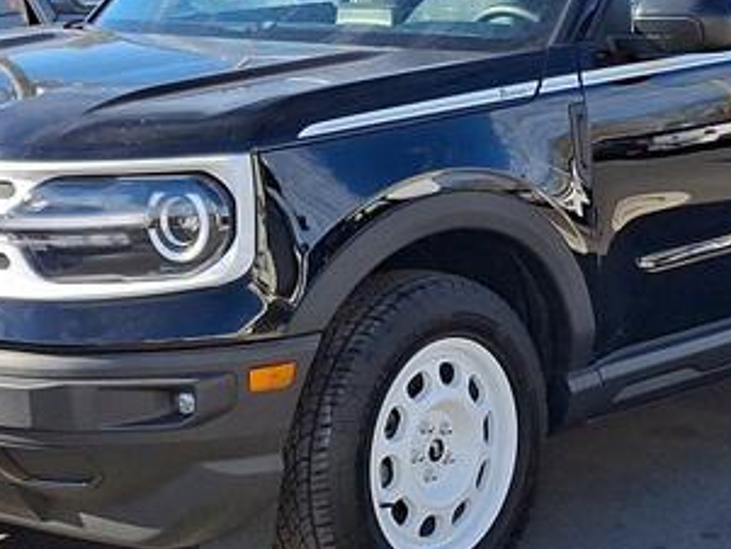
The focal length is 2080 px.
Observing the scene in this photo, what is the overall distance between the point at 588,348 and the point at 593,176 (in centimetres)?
45

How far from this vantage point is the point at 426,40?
5.43 metres

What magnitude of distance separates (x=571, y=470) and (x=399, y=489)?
145 centimetres

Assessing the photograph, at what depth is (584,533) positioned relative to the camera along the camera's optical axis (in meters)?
5.72

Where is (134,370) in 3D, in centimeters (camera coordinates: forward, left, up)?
(447, 49, -21)

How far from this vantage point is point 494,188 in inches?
199

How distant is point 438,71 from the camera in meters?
5.06

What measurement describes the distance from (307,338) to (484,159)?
72 cm

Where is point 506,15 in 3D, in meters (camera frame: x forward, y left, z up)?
(5.45, -0.37, 0.68)

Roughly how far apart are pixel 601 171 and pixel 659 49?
39 centimetres

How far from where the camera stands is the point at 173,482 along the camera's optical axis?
15.0ft

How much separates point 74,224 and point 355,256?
651mm

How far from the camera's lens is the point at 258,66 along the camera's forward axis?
204 inches

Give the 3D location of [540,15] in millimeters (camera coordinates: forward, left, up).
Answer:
(5426, -457, 676)

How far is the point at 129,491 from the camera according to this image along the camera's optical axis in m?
4.57

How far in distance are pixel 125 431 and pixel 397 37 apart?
59.6 inches

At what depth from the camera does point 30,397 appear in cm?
445

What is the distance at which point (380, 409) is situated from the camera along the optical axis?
4.82 meters

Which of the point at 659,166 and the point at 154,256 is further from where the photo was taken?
the point at 659,166

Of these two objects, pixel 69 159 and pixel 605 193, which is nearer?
pixel 69 159

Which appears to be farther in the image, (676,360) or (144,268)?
(676,360)
